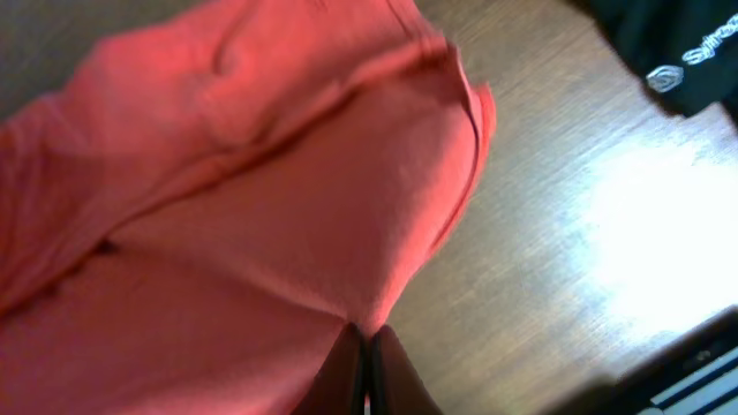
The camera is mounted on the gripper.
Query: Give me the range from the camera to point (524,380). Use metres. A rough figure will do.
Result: About 0.30 metres from the camera.
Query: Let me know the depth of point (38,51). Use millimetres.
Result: Roughly 295 millimetres.
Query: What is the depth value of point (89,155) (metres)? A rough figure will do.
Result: The depth is 0.28 metres.
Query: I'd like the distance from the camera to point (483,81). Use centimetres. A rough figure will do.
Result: The camera is 27 centimetres from point (483,81).
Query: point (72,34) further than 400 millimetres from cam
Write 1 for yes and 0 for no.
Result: 0
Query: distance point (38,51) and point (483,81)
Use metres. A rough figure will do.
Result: It's about 0.35 metres.
